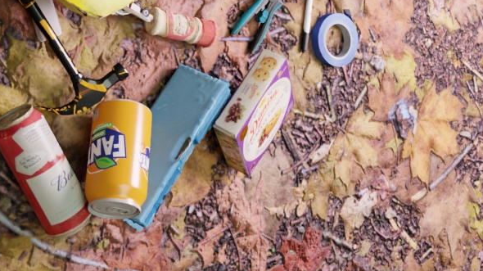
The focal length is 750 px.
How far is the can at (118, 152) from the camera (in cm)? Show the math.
Edge pixels: (123, 99), (113, 219)
Actual size ≈ 15.6 cm
Size in pixels = √((123 − 113)² + (219 − 99)²) = 120 px
Depth = focal length × actual size / size in pixels = 750 × 15.6 / 120 = 97.5 cm
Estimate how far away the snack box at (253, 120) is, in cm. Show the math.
Edge pixels: (287, 64), (225, 159)
Actual size ≈ 16.9 cm
Size in pixels = √((287 − 225)² + (159 − 64)²) = 113 px
Depth = focal length × actual size / size in pixels = 750 × 16.9 / 113 = 112.2 cm
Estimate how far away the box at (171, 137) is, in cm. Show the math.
Edge pixels: (217, 78), (127, 223)
Actual size ≈ 24.2 cm
Size in pixels = √((217 − 127)² + (223 − 78)²) = 171 px
Depth = focal length × actual size / size in pixels = 750 × 24.2 / 171 = 106.1 cm
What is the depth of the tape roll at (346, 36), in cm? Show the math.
Edge pixels: (334, 13), (334, 66)
Actual size ≈ 9.1 cm
Size in pixels = 66 − 13 = 53 px
Depth = focal length × actual size / size in pixels = 750 × 9.1 / 53 = 128.8 cm
